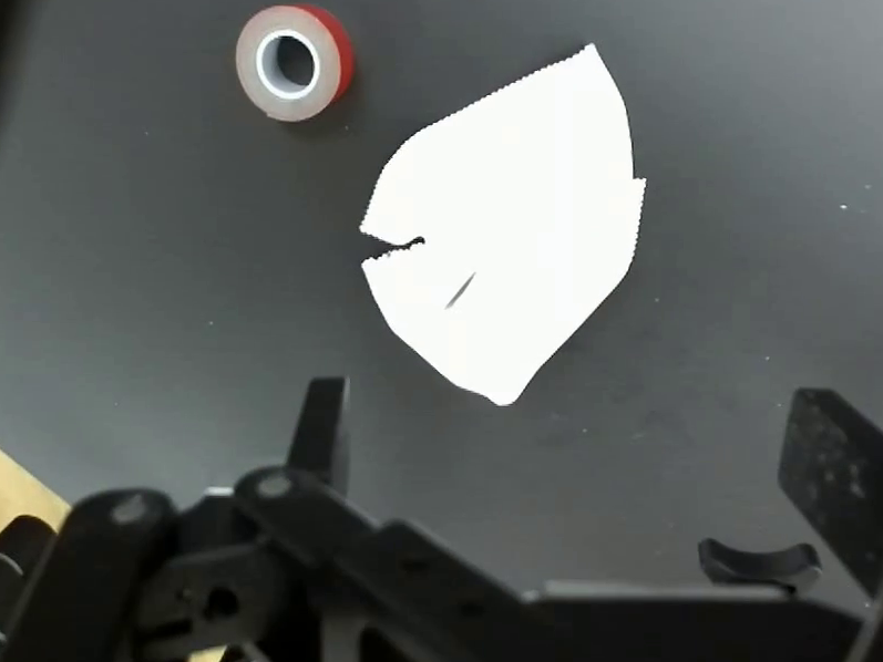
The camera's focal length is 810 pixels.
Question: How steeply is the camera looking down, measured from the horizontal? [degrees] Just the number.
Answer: 62

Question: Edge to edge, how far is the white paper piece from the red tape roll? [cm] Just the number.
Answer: 4.0

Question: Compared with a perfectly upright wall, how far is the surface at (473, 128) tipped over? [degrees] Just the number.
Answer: 90

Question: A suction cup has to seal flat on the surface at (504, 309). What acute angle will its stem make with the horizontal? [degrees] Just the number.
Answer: 90

